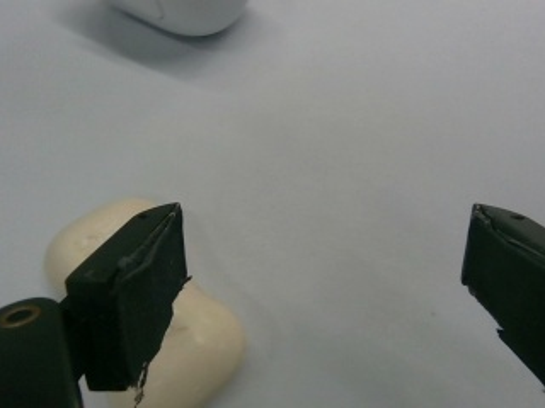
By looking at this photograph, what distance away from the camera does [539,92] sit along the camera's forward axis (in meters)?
0.24

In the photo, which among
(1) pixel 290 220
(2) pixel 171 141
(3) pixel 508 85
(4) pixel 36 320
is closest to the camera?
(4) pixel 36 320

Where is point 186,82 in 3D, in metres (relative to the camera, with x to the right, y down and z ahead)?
(-0.055, -0.079, 0.243)

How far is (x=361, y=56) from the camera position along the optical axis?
25.6 centimetres

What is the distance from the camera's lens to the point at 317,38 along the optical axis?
266mm

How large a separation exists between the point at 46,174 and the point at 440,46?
0.27 meters

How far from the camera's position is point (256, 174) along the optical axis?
0.21 m

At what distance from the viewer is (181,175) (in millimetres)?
206

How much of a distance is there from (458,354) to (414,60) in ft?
0.64

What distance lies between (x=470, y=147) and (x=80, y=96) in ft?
0.80

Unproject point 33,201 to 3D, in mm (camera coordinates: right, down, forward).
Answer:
(-124, -1, 198)

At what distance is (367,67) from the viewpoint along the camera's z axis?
0.25m

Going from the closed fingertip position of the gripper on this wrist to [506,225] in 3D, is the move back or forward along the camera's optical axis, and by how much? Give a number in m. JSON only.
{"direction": "back", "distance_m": 0.032}

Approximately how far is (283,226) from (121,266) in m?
0.12

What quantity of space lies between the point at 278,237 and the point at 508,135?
16.1cm

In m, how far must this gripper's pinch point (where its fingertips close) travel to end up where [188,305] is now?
0.06

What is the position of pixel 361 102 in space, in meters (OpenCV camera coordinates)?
(0.058, -0.065, 0.234)

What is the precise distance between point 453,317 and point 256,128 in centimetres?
14.7

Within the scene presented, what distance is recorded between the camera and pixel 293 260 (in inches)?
7.14

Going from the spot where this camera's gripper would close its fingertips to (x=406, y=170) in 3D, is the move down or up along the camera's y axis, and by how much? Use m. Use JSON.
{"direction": "up", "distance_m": 0.026}

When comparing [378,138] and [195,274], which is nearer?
[195,274]

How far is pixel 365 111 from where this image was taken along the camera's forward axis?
231 mm

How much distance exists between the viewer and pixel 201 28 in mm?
243

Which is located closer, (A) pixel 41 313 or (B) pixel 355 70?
(A) pixel 41 313

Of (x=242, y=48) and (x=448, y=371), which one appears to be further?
(x=242, y=48)

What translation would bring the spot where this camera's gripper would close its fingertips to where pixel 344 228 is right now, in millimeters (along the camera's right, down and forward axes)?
(23, 6, 78)

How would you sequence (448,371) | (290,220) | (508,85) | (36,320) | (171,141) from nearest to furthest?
(36,320), (448,371), (290,220), (171,141), (508,85)
